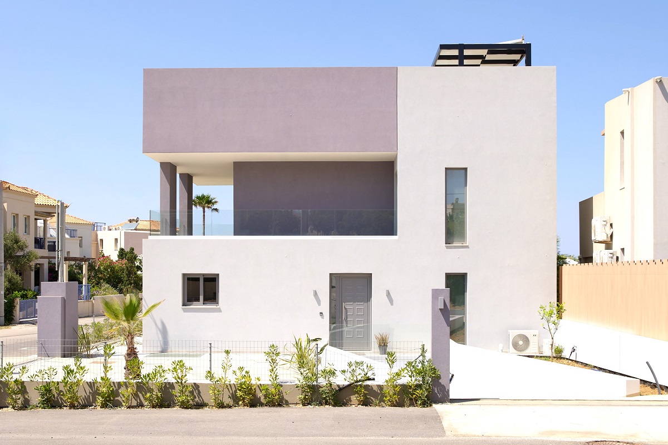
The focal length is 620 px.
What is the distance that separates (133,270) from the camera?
43344 millimetres

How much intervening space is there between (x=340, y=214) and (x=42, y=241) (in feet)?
108

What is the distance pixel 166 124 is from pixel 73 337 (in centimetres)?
625

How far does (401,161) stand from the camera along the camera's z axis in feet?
56.1

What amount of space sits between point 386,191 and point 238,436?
11.1 metres

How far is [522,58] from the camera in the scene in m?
20.1

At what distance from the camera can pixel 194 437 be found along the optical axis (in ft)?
29.8

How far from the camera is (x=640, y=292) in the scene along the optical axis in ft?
42.2

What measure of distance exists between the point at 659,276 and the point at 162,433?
9645mm

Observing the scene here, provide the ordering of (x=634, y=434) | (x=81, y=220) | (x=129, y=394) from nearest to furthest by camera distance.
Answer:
(x=634, y=434), (x=129, y=394), (x=81, y=220)

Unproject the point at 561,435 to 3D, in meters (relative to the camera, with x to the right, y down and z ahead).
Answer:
(3.34, 3.13, 9.03)

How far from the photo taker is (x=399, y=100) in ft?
56.5

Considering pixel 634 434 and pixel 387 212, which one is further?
pixel 387 212

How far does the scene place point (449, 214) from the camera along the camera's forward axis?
17312 millimetres

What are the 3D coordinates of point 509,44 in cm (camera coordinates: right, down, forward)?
(564, -574, 1980)

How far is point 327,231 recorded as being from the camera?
17281 mm

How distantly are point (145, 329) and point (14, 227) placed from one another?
26.0m

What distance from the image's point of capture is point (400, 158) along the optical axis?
673 inches

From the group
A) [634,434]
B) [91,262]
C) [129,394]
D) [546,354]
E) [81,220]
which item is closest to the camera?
[634,434]

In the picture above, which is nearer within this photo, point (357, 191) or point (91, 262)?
point (357, 191)

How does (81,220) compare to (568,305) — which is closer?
(568,305)

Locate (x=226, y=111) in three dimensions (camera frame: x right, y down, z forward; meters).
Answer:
(-3.02, -3.13, 17.36)

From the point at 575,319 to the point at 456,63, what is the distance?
363 inches
